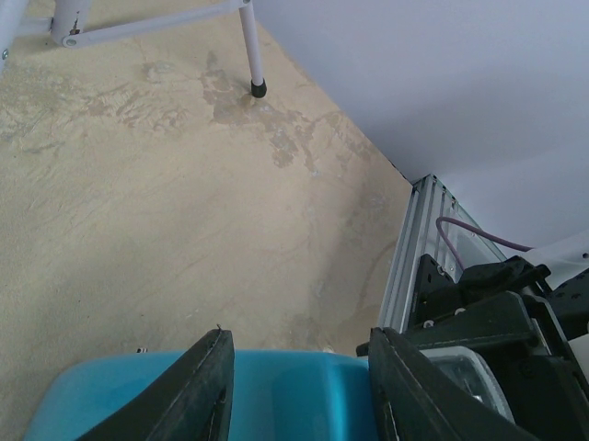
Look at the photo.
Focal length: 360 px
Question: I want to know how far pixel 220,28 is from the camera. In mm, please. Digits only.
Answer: 481

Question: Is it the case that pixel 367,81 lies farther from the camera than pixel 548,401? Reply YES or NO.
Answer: YES

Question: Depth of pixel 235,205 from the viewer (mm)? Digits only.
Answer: 358

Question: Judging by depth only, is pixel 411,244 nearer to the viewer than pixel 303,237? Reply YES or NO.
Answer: NO

